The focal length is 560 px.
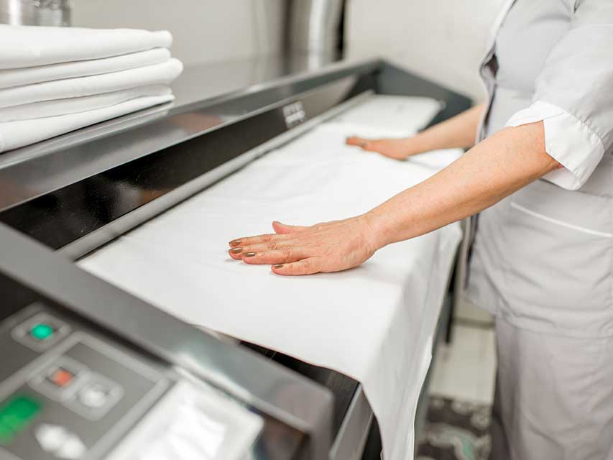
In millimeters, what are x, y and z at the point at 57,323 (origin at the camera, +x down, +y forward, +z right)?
(77, 457, -205)

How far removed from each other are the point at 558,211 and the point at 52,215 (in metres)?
0.92

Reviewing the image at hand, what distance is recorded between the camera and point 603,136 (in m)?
0.89

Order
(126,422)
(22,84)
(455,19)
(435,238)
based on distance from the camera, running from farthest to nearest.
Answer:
(455,19) → (435,238) → (22,84) → (126,422)

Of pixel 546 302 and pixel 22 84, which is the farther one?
pixel 546 302

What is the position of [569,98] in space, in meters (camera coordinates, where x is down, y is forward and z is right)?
(-0.20, 0.85, 0.40)

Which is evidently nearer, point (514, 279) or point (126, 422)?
point (126, 422)

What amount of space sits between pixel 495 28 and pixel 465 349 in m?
1.77

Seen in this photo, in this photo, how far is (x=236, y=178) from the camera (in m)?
1.18

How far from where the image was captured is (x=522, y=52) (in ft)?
3.53

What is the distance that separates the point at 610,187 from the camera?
1066 millimetres

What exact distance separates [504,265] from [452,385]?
120 cm

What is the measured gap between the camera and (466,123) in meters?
1.47

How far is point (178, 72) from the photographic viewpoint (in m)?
1.04

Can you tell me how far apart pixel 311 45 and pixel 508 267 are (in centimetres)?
177

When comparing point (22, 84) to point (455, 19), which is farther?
point (455, 19)

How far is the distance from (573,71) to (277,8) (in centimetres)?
196

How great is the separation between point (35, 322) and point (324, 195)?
0.72 meters

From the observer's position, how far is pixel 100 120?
861mm

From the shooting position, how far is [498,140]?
0.85 meters

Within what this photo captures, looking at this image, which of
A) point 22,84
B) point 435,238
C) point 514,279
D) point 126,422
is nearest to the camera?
point 126,422

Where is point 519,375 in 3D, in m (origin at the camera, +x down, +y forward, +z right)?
(0.33, 1.26, 0.48)

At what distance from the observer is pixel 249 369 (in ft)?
1.51
